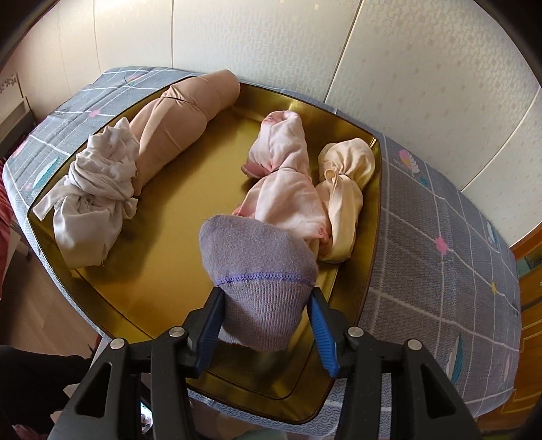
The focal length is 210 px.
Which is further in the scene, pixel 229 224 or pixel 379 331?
pixel 379 331

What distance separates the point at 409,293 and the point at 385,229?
93mm

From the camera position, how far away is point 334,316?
0.289ft

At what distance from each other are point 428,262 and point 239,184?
0.293 meters

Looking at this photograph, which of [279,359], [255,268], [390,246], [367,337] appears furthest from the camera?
[390,246]

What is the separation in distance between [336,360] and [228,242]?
8.4cm

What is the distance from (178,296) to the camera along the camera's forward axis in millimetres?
169

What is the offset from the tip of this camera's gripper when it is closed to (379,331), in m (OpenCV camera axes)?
(0.124, 0.068, 0.049)

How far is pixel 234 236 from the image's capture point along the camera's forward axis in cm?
11.9

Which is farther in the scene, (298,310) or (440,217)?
(440,217)

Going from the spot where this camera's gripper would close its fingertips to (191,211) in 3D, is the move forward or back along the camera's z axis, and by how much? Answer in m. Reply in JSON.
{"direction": "forward", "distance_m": 0.088}

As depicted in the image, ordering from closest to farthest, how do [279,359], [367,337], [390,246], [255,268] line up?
[367,337], [255,268], [279,359], [390,246]

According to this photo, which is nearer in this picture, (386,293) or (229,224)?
(229,224)

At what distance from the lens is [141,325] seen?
0.483 feet

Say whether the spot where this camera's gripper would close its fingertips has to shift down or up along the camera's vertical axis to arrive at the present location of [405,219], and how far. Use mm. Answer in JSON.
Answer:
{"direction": "up", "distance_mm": 59}

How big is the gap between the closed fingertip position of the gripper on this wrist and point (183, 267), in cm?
9.4

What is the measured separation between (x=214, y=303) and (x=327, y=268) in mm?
139

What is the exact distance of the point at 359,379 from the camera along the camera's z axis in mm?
49

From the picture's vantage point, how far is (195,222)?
0.692ft

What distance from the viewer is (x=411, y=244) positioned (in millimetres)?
243

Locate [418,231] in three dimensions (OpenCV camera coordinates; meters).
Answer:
(0.245, -0.004, 0.259)

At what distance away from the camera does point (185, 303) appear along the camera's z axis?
0.167 meters

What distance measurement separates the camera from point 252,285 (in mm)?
107

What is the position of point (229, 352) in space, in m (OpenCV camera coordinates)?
(-0.027, 0.098, 0.150)

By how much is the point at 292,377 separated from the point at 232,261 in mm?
118

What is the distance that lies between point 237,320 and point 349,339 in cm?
6.2

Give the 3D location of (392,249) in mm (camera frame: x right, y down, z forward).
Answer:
(169, 20, 232)
